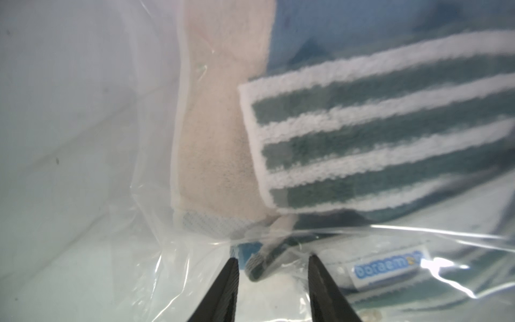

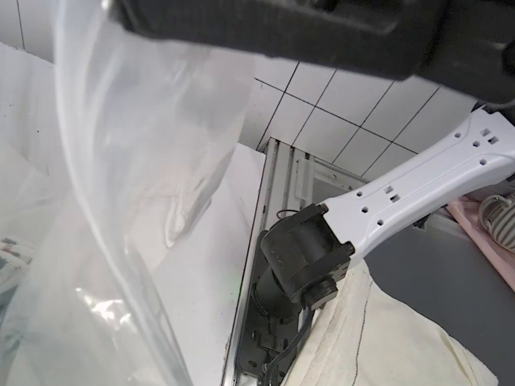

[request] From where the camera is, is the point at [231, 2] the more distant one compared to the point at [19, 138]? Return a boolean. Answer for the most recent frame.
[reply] false
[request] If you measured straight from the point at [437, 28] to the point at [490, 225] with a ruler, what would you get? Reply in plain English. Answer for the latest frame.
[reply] The vector from the point at [437, 28] to the point at [490, 225] has a length of 70.5 cm.
